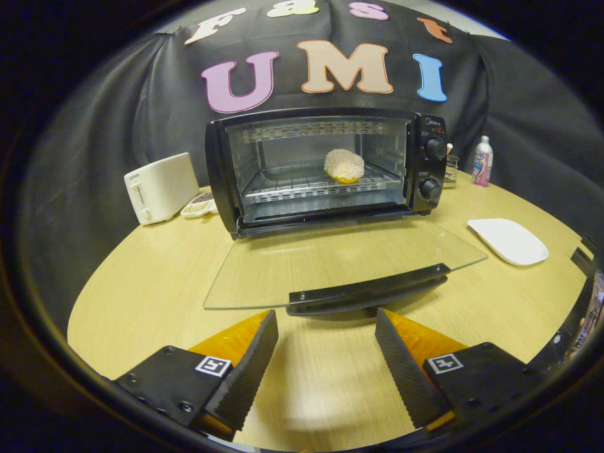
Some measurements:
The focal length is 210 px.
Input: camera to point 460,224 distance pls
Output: About 293 millimetres.
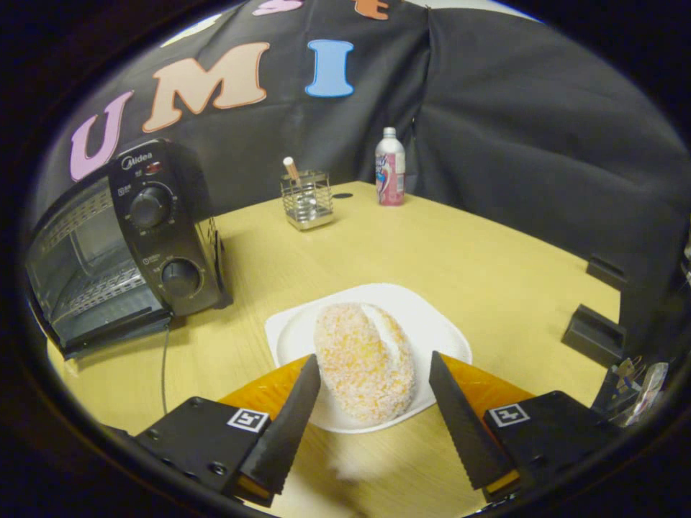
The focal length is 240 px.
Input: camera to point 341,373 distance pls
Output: About 122 millimetres.
